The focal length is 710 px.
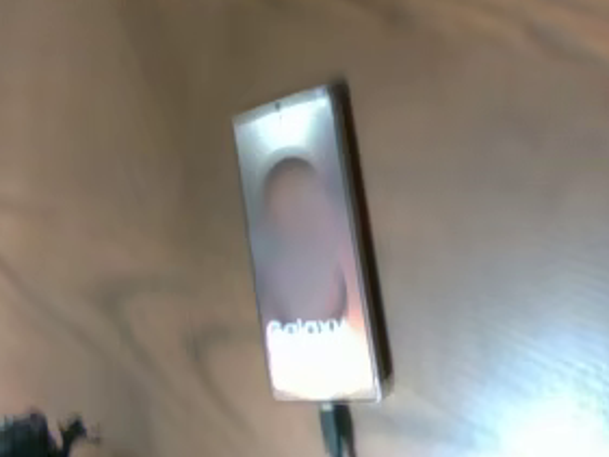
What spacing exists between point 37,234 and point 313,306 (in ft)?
0.88

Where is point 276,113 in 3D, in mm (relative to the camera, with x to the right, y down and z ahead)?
(-14, -64, 391)

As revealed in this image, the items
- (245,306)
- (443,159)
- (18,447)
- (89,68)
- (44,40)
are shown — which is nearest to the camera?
(18,447)

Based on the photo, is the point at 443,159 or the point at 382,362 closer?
the point at 443,159

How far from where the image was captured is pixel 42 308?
558 mm

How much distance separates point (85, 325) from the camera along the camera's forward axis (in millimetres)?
526

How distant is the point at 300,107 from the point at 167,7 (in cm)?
13.9

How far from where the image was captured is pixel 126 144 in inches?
19.22

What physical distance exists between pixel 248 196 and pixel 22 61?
0.852 ft

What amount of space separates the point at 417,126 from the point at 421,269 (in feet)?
0.24

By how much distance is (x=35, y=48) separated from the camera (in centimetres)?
55.0

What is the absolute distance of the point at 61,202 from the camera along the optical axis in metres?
0.54

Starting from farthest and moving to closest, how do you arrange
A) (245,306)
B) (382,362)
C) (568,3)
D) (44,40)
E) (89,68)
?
1. (44,40)
2. (89,68)
3. (245,306)
4. (382,362)
5. (568,3)

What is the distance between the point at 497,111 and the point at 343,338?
14.3cm

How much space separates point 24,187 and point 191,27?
0.687 feet

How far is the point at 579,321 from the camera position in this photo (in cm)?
30.1

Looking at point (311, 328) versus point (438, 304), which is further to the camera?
point (311, 328)

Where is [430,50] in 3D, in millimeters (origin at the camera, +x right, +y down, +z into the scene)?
(63, -89, 342)

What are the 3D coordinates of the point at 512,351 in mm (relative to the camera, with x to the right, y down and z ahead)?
(98, 58, 322)

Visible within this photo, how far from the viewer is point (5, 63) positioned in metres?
0.58

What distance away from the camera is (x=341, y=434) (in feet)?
1.27

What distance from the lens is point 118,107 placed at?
1.617ft

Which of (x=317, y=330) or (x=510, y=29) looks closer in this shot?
(x=510, y=29)
